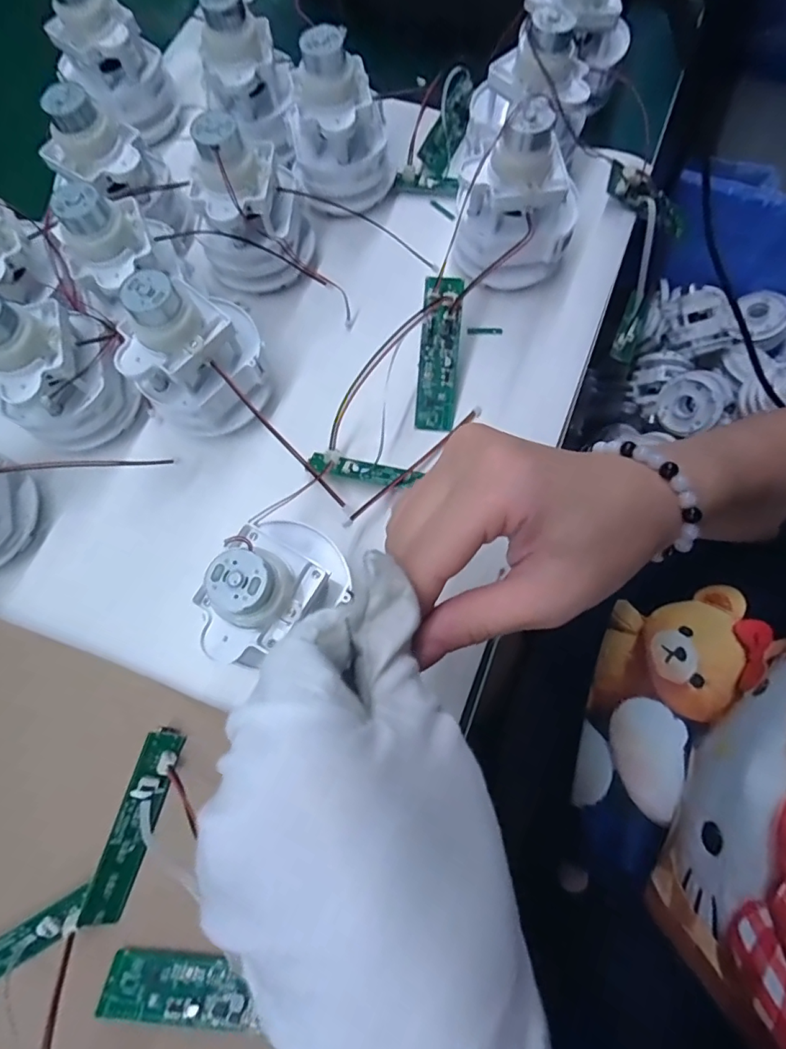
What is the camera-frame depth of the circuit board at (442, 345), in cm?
28.0
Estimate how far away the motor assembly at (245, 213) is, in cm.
28.7
